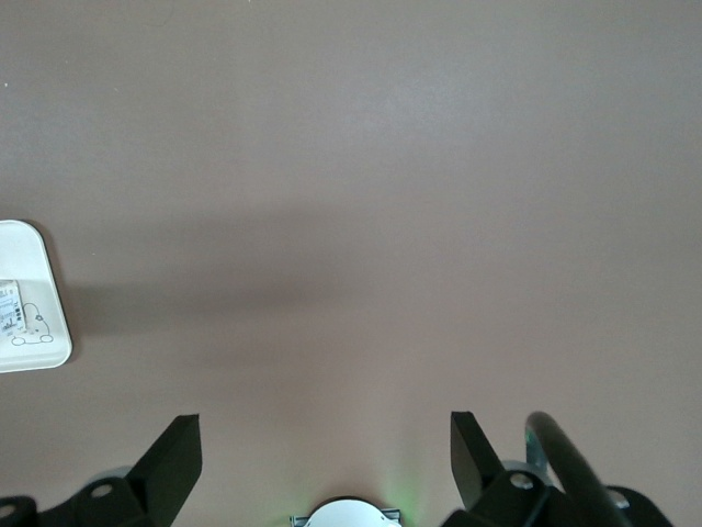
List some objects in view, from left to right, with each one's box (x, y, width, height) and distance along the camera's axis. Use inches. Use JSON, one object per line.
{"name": "white plastic tray", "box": [0, 221, 72, 152], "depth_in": 24.4}
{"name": "small white packet", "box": [0, 280, 26, 57], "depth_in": 23.0}

